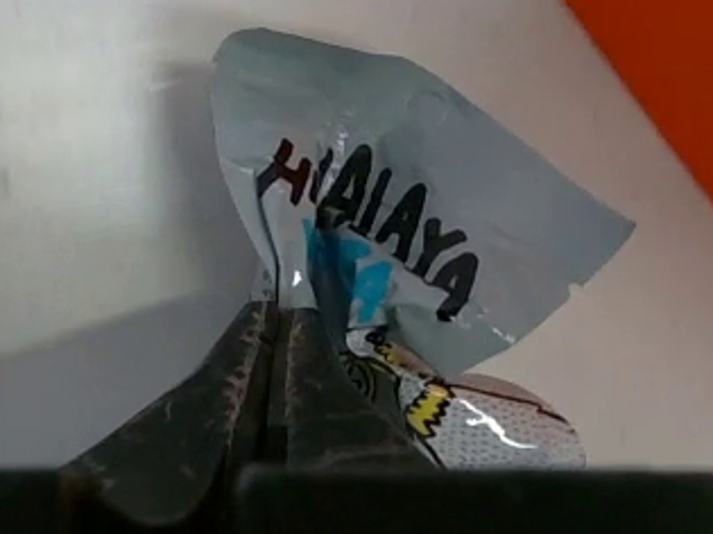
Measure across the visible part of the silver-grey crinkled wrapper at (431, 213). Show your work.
Real span ≈ 4.5 cm
Opposite edges: (344, 329), (498, 125)
Apparent span = sqrt((498 - 344)^2 + (329 - 125)^2) = 256 px
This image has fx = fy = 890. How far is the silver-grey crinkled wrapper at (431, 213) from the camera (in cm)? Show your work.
Depth = focal length * real span / apparent span = 890 * 4.5 / 256 = 15.6 cm
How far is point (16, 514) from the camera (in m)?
0.035
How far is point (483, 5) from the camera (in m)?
0.195
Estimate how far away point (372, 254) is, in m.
0.152
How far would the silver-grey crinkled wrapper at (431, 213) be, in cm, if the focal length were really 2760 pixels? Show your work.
Depth = focal length * real span / apparent span = 2760 * 4.5 / 256 = 48.5 cm
